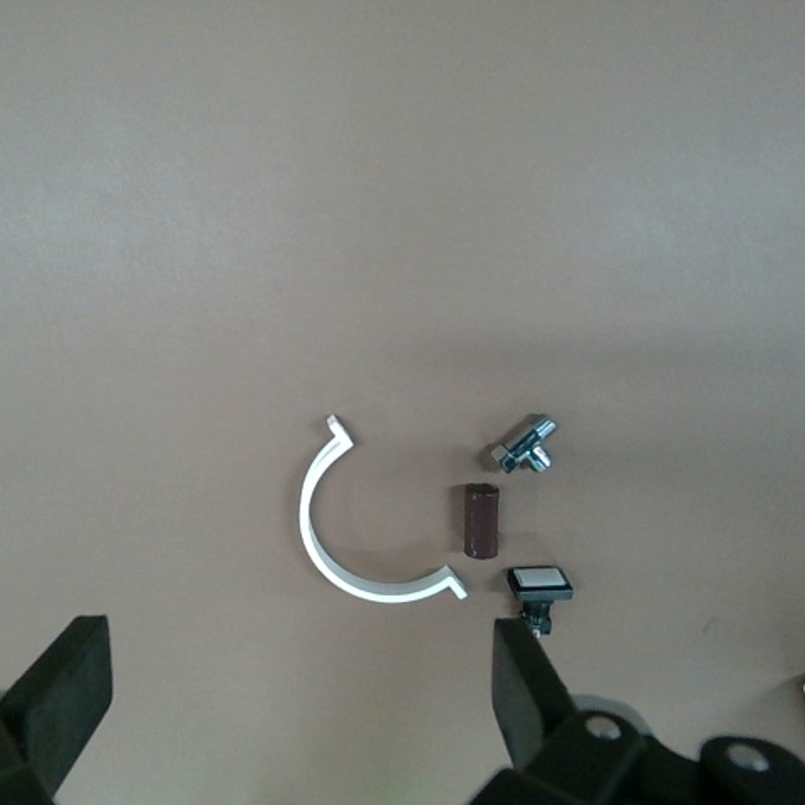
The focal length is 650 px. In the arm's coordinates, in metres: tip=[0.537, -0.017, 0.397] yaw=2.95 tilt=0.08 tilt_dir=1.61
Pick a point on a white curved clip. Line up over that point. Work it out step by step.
White curved clip: at (443, 579)
Going straight down, the gripper lands at: (322, 405)
Offset right in the picture ≈ 0.103 m
Offset up in the picture ≈ -0.156 m
Picture right, in the arm's axes = (cos(yaw), sin(yaw)) = (cos(2.95), sin(2.95)) = (-0.982, 0.190)
Picture up, in the arm's axes = (-sin(yaw), cos(yaw)) = (-0.190, -0.982)
Move = offset right × picture right + offset up × picture up = 0.103 × (-0.982, 0.190) + (-0.156) × (-0.190, -0.982) = (-0.072, 0.173) m
Target = tip + move = (0.537, -0.017) + (-0.072, 0.173) = (0.465, 0.156) m
Distance to move = √((-0.072)² + 0.173²) = 0.187 m
Lined up before moving (within 0.02 m)? 0.187 ≥ 0.02, so no
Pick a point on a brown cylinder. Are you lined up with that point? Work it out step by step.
Brown cylinder: at (480, 495)
Going straight down, the gripper lands at: (322, 405)
Offset right in the picture ≈ 0.133 m
Offset up in the picture ≈ -0.077 m
Picture right, in the arm's axes = (cos(yaw), sin(yaw)) = (cos(2.95), sin(2.95)) = (-0.982, 0.190)
Picture up, in the arm's axes = (-sin(yaw), cos(yaw)) = (-0.190, -0.982)
Move = offset right × picture right + offset up × picture up = 0.133 × (-0.982, 0.190) + (-0.077) × (-0.190, -0.982) = (-0.116, 0.101) m
Target = tip + move = (0.537, -0.017) + (-0.116, 0.101) = (0.421, 0.084) m
Distance to move = √((-0.116)² + 0.101²) = 0.154 m
Lined up (within 0.02 m)? 0.154 ≥ 0.02, so no
